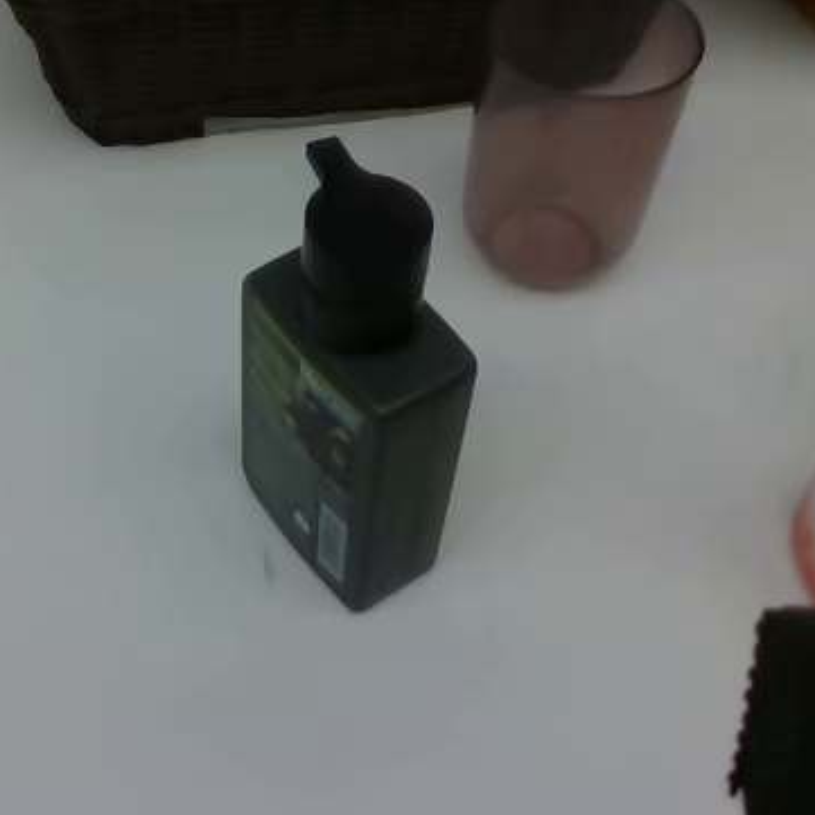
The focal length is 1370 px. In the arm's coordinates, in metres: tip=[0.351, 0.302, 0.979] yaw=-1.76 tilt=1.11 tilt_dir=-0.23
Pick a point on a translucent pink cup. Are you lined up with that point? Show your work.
Translucent pink cup: pixel (579, 127)
Going straight down, the gripper lands: below the picture
Offset right in the picture ≈ 0.113 m
Offset up in the picture ≈ 0.267 m
Picture right, in the arm's axes = (cos(yaw), sin(yaw)) = (cos(-1.76), sin(-1.76)) = (-0.188, -0.982)
Picture up, in the arm's axes = (-sin(yaw), cos(yaw)) = (0.982, -0.188)
Move = offset right × picture right + offset up × picture up = 0.113 × (-0.188, -0.982) + 0.267 × (0.982, -0.188) = (0.241, -0.161) m
Target = tip + move = (0.351, 0.302) + (0.241, -0.161) = (0.592, 0.141) m
Length of the move = √(0.241² + (-0.161)²) = 0.290 m
Lined up (within 0.02 m)? 0.290 ≥ 0.02, so no
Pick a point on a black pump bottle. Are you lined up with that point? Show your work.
Black pump bottle: pixel (355, 421)
Going straight down, the gripper lands: below the picture
Offset right in the picture ≈ 0.036 m
Offset up in the picture ≈ 0.144 m
Picture right, in the arm's axes = (cos(yaw), sin(yaw)) = (cos(-1.76), sin(-1.76)) = (-0.188, -0.982)
Picture up, in the arm's axes = (-sin(yaw), cos(yaw)) = (0.982, -0.188)
Move = offset right × picture right + offset up × picture up = 0.036 × (-0.188, -0.982) + 0.144 × (0.982, -0.188) = (0.135, -0.062) m
Target = tip + move = (0.351, 0.302) + (0.135, -0.062) = (0.486, 0.240) m
Length of the move = √(0.135² + (-0.062)²) = 0.149 m
Lined up (within 0.02 m)? 0.149 ≥ 0.02, so no
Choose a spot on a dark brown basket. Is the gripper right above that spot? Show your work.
Dark brown basket: pixel (382, 25)
Going straight down, the gripper lands: below the picture
Offset right in the picture ≈ 0.062 m
Offset up in the picture ≈ 0.356 m
Picture right, in the arm's axes = (cos(yaw), sin(yaw)) = (cos(-1.76), sin(-1.76)) = (-0.188, -0.982)
Picture up, in the arm's axes = (-sin(yaw), cos(yaw)) = (0.982, -0.188)
Move = offset right × picture right + offset up × picture up = 0.062 × (-0.188, -0.982) + 0.356 × (0.982, -0.188) = (0.338, -0.128) m
Target = tip + move = (0.351, 0.302) + (0.338, -0.128) = (0.689, 0.174) m
Length of the move = √(0.338² + (-0.128)²) = 0.361 m
Lined up (within 0.02 m)? 0.361 ≥ 0.02, so no
